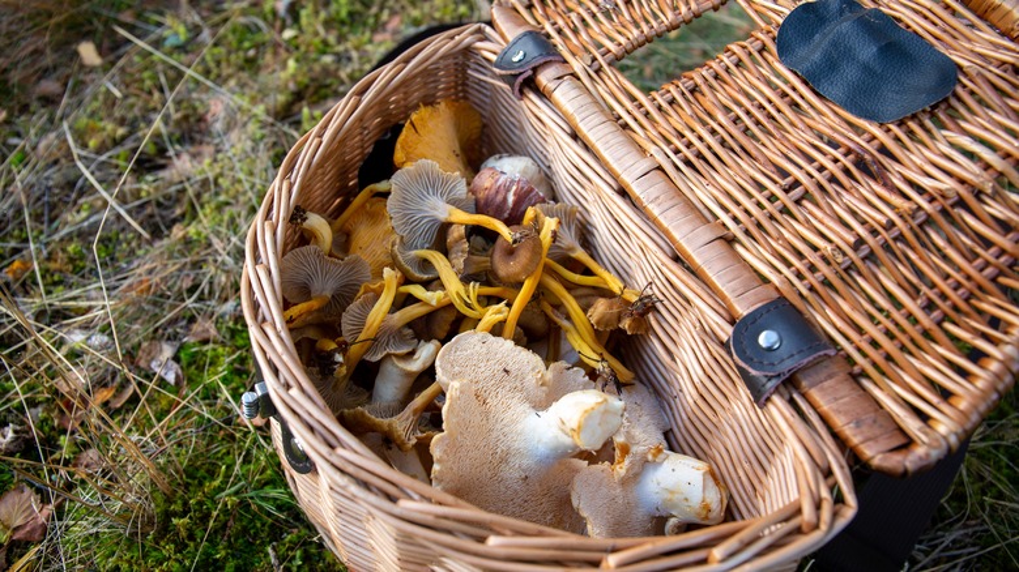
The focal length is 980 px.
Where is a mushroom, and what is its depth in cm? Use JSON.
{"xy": [515, 429], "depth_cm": 47.7}
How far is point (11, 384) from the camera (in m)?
0.64
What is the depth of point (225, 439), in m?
0.64
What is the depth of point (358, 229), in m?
0.59
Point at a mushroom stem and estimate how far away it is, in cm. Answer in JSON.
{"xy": [533, 276], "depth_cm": 53.6}
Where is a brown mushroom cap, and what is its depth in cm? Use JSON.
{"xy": [442, 137], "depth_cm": 61.1}
